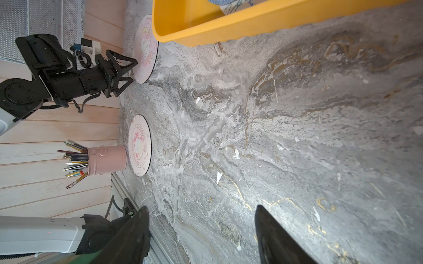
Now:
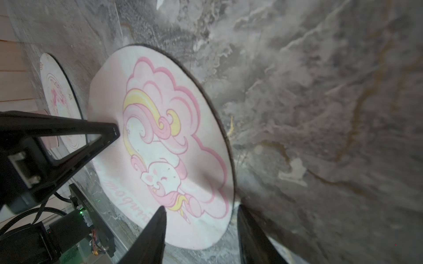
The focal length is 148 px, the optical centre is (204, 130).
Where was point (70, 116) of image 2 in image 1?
[144, 146]
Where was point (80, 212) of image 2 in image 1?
[130, 216]
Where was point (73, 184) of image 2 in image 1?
[127, 198]
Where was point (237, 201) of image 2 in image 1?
moved
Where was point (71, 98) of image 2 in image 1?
[148, 136]
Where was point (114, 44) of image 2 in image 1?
[178, 113]
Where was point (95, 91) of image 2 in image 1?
[164, 132]
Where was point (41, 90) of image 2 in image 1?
[126, 134]
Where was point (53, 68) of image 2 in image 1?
[141, 122]
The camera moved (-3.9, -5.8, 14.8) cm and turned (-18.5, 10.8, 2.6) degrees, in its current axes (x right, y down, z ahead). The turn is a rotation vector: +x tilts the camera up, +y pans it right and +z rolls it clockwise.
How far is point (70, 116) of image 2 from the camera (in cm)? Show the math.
Same point in image 1: (144, 146)
Lens distortion: small
Corrected for the turn = (144, 146) rotated by (18.5, -10.8, -2.6) degrees = (107, 100)
Parallax in x = 107 - 70 = 37 px
Pixels from centre = 107 - 204 = -97 px
Depth = (focal length · move right - pixels from centre · move ahead) / parallax = (148 · (-3.9) - (-97) · 14.8) / 37 = (-577.2 - (-1435.6)) / 37 = 858.4 / 37 = 23.2 cm
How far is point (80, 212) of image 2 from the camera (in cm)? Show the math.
Same point in image 1: (130, 216)
Lens distortion: small, but non-square pixels can throw off triangulation
Depth by eye ≈ 32.7 cm
